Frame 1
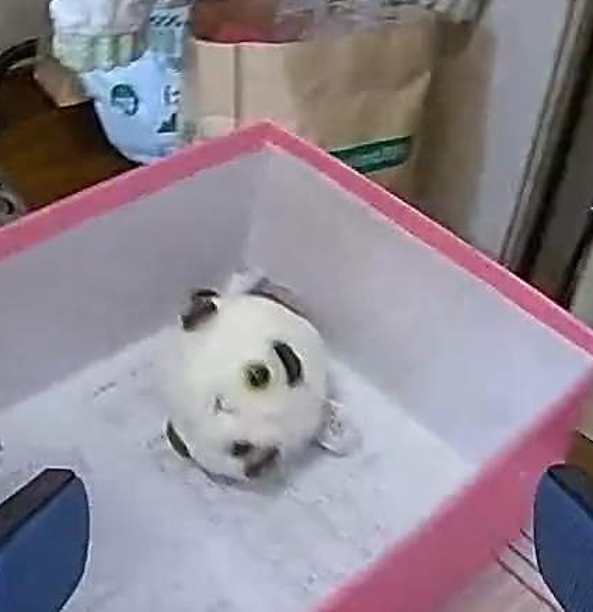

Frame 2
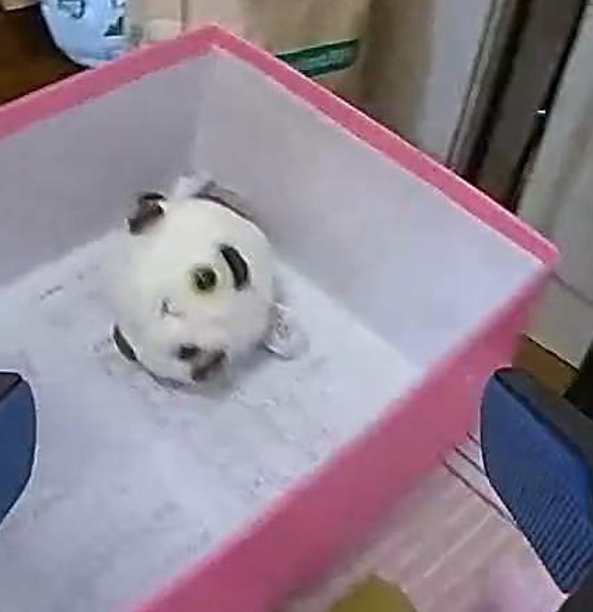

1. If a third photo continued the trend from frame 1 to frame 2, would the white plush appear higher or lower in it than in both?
Higher.
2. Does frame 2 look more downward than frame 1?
Yes.
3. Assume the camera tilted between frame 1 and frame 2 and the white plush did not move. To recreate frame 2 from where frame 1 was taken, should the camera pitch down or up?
Down.
